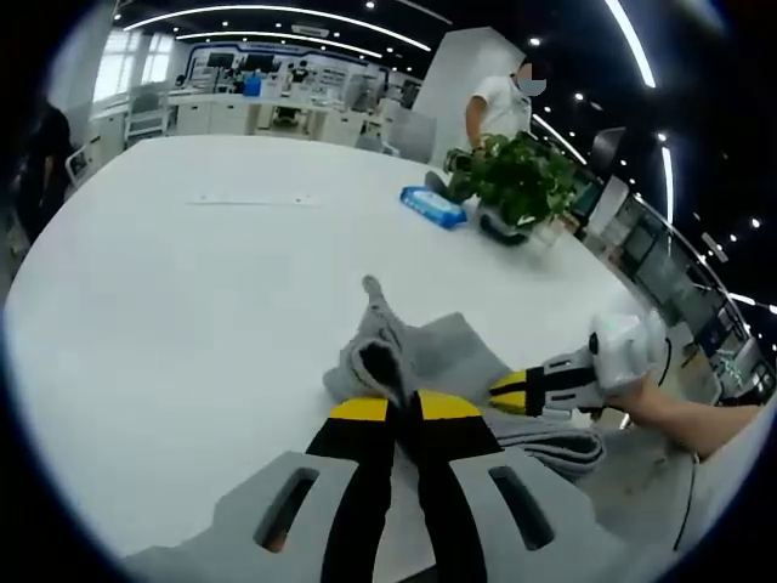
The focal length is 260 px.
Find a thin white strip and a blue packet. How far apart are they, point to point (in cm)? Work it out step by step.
Thin white strip: at (255, 198), depth ~ 42.8 cm
Blue packet: at (434, 207), depth ~ 61.6 cm
Difference in the image plane ~ 36.7 cm
Depth difference = 61.6 - 42.8 = 18.8 cm
Total distance = sqrt(difference in the image plane**2 + depth difference**2) = sqrt(36.7**2 + 18.8**2) = 41.2 cm
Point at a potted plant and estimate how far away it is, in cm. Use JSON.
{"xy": [522, 182], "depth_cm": 56.7}
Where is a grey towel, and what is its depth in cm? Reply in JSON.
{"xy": [455, 352], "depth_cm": 31.1}
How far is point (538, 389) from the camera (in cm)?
23.1
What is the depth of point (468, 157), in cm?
66.2
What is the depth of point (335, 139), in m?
2.352
